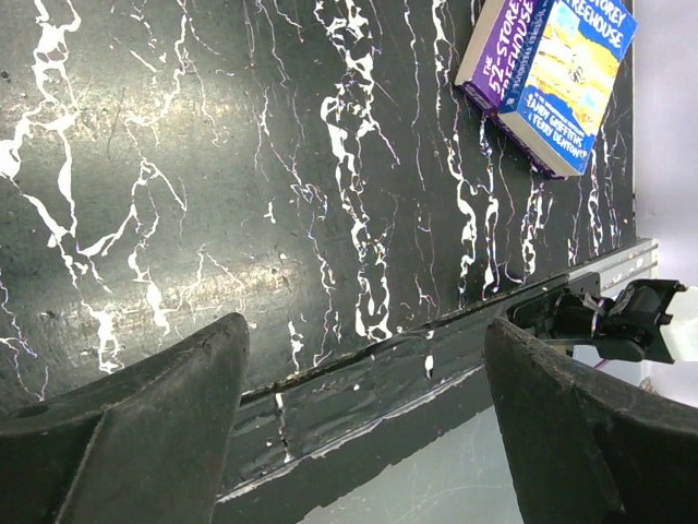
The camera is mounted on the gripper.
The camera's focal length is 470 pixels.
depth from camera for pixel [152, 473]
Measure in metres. 0.087
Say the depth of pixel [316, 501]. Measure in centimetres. 40.8
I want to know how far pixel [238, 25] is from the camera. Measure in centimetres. 33.3
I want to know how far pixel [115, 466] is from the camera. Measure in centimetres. 7.5
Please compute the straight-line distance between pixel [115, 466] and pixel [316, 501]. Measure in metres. 0.377
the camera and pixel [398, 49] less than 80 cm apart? yep
